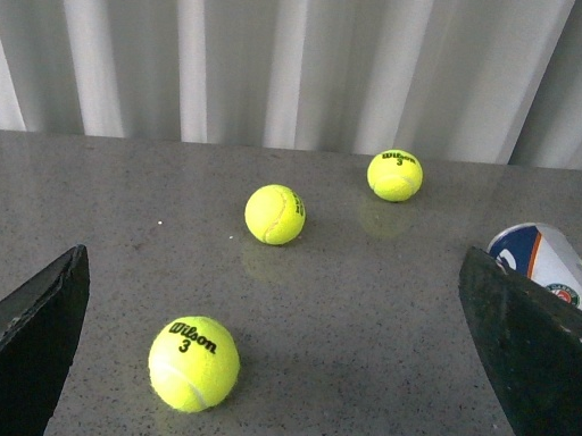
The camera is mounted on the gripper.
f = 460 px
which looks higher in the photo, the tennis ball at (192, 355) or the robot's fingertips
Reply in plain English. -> The robot's fingertips are higher in the photo.
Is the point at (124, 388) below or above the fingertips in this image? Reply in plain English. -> In the image, the point at (124, 388) is below the fingertips.
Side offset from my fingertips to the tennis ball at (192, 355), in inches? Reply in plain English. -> The side offset from the fingertips to the tennis ball at (192, 355) works out to 1.4 in left.
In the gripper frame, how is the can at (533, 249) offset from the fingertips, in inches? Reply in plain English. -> The hand-frame displacement from the fingertips to the can at (533, 249) is 9.4 in right, 6.7 in down and 8.1 in forward.
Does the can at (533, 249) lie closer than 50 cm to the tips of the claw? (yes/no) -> Yes
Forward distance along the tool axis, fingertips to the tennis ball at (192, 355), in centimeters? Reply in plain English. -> Measured along the approach axis, the fingertips are short of the tennis ball at (192, 355) by 13.6 cm.
